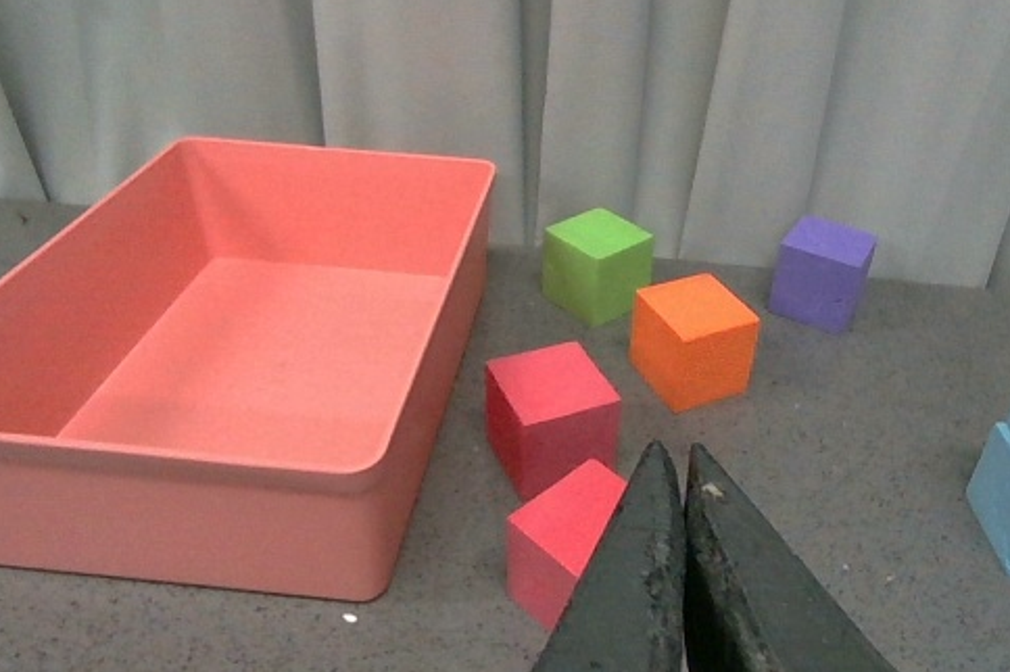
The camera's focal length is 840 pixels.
To pick up the orange cube at (693, 330), how wide is it across? (in metres) Tell me briefly.
About 0.09 m.
At what distance from the camera does the orange cube at (693, 330) appear? (in metres) Answer in a sentence.
It's roughly 0.52 m from the lens.
